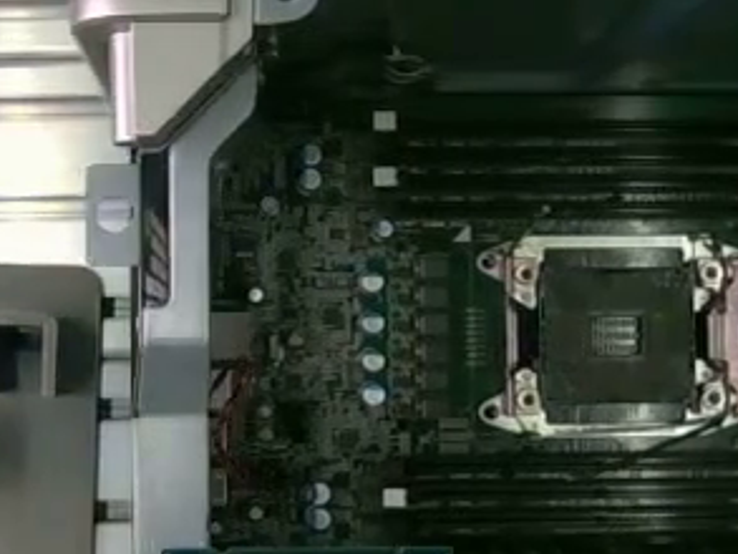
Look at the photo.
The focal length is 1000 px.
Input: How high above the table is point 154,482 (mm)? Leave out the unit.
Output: 165
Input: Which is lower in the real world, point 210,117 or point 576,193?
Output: point 576,193
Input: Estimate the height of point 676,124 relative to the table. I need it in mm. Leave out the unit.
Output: 19
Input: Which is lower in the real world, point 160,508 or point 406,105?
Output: point 406,105
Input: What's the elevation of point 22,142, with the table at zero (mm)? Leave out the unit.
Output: 0
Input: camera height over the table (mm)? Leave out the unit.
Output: 387
